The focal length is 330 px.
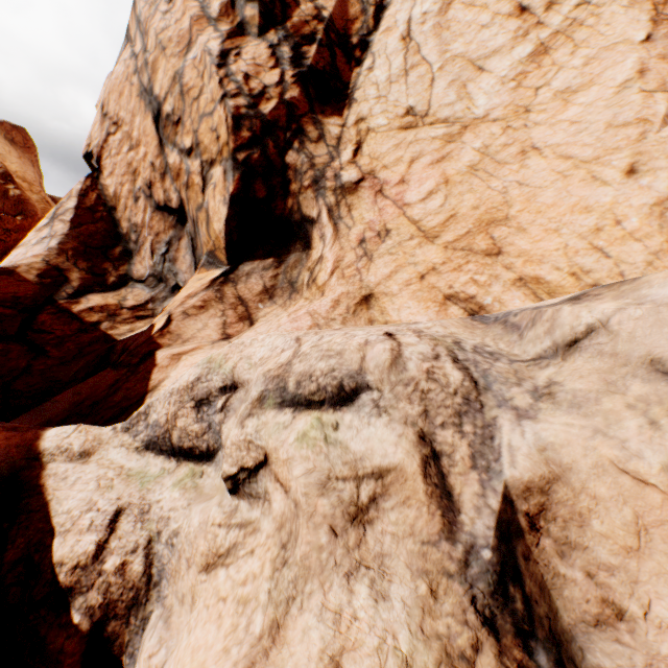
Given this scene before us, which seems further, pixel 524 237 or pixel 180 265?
pixel 180 265

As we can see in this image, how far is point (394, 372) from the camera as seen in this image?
2836 mm

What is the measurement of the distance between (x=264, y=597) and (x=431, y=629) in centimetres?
117

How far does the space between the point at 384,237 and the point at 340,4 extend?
433 inches

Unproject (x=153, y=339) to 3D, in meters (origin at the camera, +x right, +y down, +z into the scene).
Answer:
(-4.84, 0.15, 8.98)

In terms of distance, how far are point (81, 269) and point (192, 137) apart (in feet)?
25.9

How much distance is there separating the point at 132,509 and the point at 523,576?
15.4 feet

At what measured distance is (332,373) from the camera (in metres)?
3.06

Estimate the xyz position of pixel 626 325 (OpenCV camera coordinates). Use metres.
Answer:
(1.80, -0.05, 2.06)

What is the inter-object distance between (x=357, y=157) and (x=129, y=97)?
12592 millimetres

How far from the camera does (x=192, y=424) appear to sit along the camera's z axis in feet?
16.4

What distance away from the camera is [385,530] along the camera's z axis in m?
2.33

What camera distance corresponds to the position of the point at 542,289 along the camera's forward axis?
6.97 m

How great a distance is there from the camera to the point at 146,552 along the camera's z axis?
4.11 meters

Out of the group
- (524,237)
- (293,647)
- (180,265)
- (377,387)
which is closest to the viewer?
(293,647)

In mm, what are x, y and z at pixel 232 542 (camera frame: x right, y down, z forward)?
(-1006, 2059, 3303)

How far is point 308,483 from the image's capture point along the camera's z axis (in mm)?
2664

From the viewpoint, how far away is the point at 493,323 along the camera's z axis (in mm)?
3320

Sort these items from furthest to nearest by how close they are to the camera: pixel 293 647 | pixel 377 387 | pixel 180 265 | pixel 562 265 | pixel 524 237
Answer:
pixel 180 265 → pixel 524 237 → pixel 562 265 → pixel 377 387 → pixel 293 647

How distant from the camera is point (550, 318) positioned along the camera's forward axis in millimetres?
2590

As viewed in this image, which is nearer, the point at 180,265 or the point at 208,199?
the point at 208,199

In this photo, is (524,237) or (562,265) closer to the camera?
(562,265)

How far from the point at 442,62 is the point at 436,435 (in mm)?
13689
